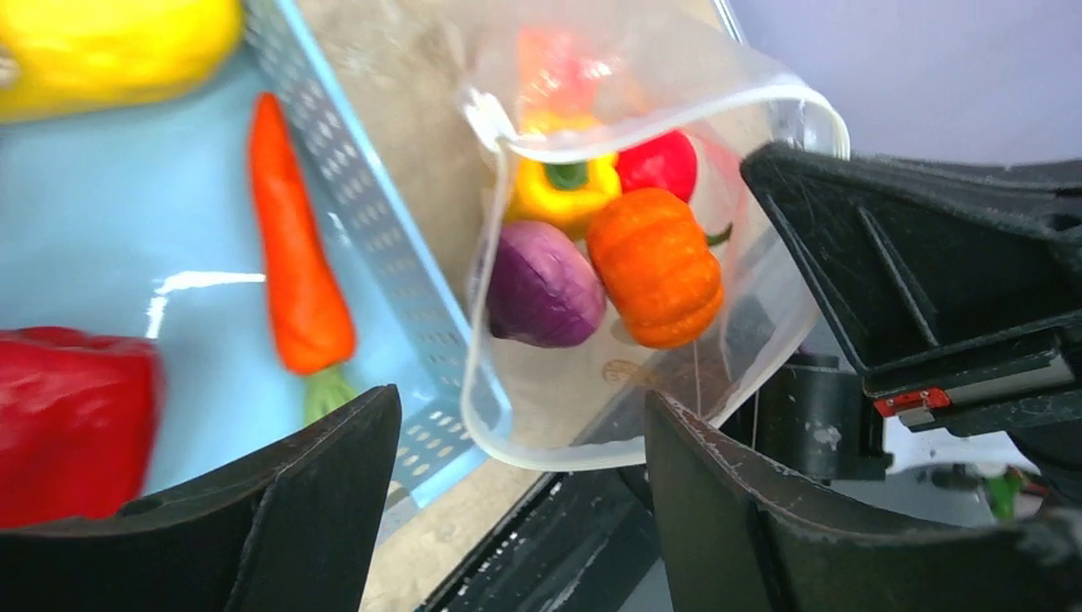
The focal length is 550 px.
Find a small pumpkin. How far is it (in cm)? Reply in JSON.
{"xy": [655, 264], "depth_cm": 26.4}
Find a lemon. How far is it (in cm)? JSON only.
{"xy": [102, 54], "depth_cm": 22.3}
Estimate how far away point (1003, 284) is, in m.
0.157
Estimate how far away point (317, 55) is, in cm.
23.7
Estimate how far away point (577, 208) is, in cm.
30.3
